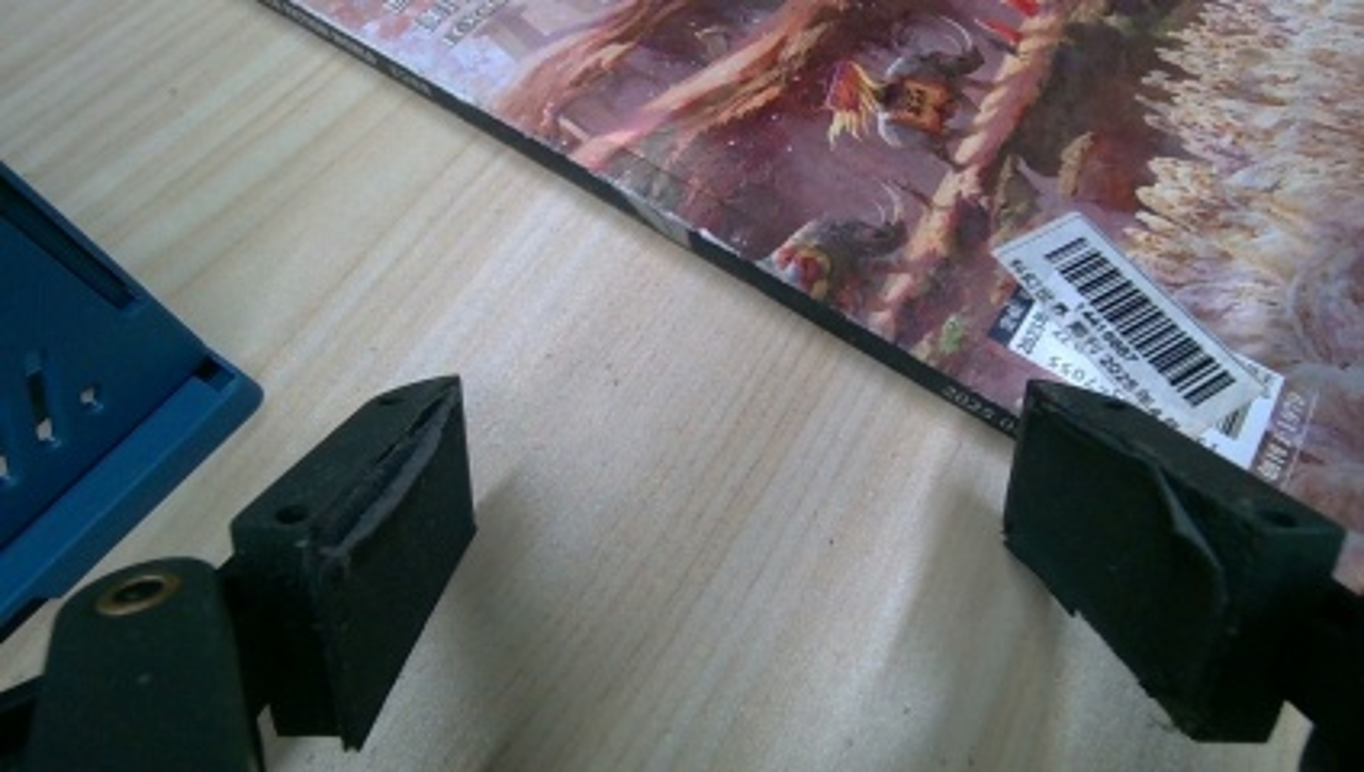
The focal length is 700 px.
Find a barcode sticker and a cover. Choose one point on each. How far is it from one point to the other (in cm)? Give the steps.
Barcode sticker: pixel (1162, 361), depth ~ 12.5 cm
Cover: pixel (1031, 184), depth ~ 14.3 cm
Difference across the image ~ 4.0 cm
Depth difference = 14.3 - 12.5 = 1.8 cm
Straight-line distance = sqrt(difference across the image**2 + depth difference**2) = sqrt(4.0**2 + 1.8**2) = 4.4 cm
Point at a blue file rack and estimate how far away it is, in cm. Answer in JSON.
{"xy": [127, 400], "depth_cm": 11.1}
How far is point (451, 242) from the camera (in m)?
0.14
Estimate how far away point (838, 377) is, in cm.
13.0
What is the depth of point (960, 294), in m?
0.13
